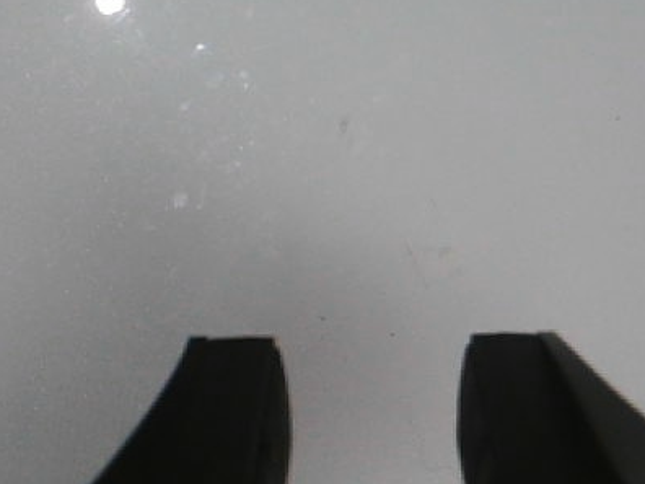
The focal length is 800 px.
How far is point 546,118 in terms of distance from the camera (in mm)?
311

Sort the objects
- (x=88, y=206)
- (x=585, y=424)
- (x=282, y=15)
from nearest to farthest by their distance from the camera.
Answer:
(x=585, y=424)
(x=88, y=206)
(x=282, y=15)

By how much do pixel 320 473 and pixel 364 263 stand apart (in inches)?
2.88

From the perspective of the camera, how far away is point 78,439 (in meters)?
0.277

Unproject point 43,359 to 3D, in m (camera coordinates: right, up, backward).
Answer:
(-0.095, -0.039, -0.283)

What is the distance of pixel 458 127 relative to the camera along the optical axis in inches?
12.16

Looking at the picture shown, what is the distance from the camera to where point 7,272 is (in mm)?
290

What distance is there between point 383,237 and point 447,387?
0.058m

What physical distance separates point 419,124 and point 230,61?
7.8cm

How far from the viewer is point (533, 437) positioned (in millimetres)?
89

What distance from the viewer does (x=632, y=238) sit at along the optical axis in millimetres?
299

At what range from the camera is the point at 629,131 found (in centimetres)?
31.1

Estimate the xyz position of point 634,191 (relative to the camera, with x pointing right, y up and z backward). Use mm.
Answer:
(120, 19, -304)

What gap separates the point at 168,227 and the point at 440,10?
0.459ft

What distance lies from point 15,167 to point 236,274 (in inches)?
3.59

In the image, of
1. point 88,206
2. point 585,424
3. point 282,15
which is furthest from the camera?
point 282,15

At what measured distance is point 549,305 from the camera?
292 millimetres

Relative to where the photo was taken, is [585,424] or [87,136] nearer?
[585,424]

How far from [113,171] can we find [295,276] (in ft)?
0.257

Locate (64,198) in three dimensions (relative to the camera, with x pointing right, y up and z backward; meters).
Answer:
(-0.094, 0.016, -0.297)

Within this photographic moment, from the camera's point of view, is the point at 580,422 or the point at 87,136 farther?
the point at 87,136

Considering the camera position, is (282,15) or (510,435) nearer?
(510,435)

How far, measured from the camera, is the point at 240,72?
312 millimetres
